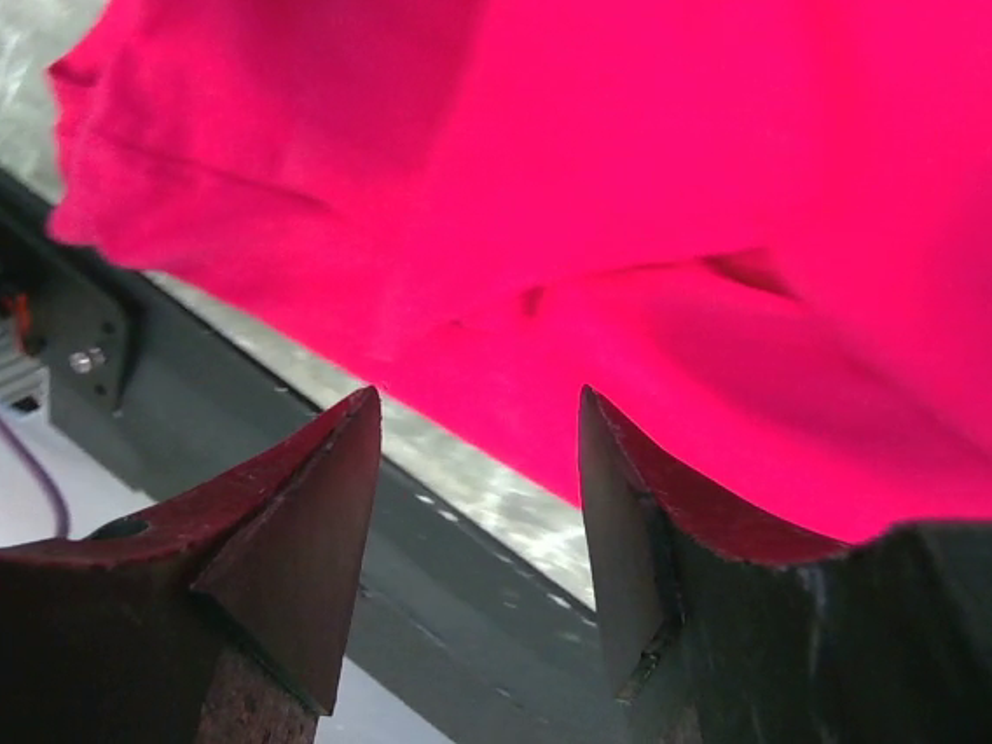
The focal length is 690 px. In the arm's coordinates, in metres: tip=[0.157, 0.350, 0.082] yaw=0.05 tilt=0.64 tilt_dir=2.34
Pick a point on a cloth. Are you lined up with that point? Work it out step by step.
Cloth: pixel (699, 163)
Where the gripper would land, going straight down: (581, 306)
Offset right in the picture ≈ 0.029 m
Offset up in the picture ≈ 0.045 m
Picture right, in the arm's axes = (cos(yaw), sin(yaw)) = (cos(0.05), sin(0.05)) = (0.999, 0.050)
Picture up, in the arm's axes = (-sin(yaw), cos(yaw)) = (-0.050, 0.999)
Move = offset right * picture right + offset up * picture up = 0.029 * (0.999, 0.050) + 0.045 * (-0.050, 0.999) = (0.027, 0.046) m
Target = tip + move = (0.157, 0.350) + (0.027, 0.046) = (0.184, 0.396) m
Distance to move = sqrt(0.027^2 + 0.046^2) = 0.053 m
Lined up (within 0.02 m)? 0.053 >= 0.02, so no
